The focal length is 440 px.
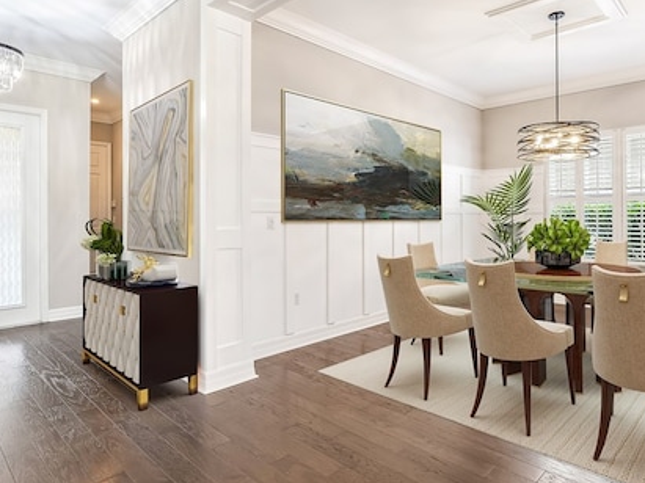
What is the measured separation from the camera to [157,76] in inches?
144

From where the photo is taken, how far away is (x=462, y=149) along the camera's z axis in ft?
20.6

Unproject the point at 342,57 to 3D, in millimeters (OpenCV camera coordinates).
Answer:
(219, -1936, 4540)

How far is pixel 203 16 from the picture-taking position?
309cm

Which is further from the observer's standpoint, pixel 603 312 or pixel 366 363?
pixel 366 363

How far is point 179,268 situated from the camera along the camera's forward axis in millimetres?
3453

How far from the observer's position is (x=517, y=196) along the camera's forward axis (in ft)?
19.6

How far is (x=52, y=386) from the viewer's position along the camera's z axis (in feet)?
10.8

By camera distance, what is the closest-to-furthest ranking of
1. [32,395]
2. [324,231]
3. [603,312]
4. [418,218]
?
[603,312]
[32,395]
[324,231]
[418,218]

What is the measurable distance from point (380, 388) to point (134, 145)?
2943 mm

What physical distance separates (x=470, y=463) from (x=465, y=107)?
5313mm

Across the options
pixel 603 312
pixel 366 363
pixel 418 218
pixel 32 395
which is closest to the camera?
pixel 603 312

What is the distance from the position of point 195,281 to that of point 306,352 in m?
1.32

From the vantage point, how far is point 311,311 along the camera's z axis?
4.34 m

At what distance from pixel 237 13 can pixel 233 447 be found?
9.35 ft

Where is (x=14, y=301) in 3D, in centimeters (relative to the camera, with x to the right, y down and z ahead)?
(-336, 65, 504)

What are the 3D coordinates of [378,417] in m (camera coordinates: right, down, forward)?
(0.34, 1.05, 2.71)

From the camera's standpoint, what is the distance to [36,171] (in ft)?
16.8

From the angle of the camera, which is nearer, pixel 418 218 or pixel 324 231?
pixel 324 231

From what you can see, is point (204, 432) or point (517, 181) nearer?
point (204, 432)

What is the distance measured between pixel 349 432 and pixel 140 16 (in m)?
3.62

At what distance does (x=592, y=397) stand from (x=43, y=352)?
14.6 feet

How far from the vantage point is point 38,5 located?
364 cm
